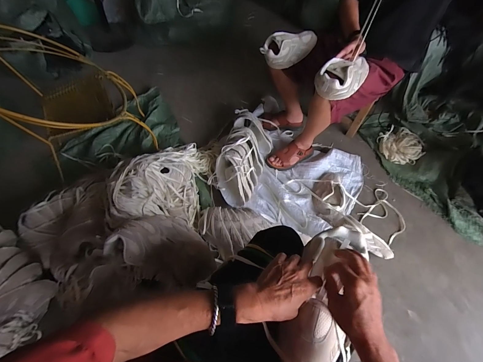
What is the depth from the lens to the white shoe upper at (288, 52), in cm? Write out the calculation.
Edges: (265, 61), (314, 33)
Actual size across the view ≈ 25.5 cm
Size in the image = √((314 − 265)² + (61 − 33)²) = 56 px
Focal length ≈ 240 px
Depth = focal length × actual size / size in the image = 240 × 25.5 / 56 = 109.3 cm
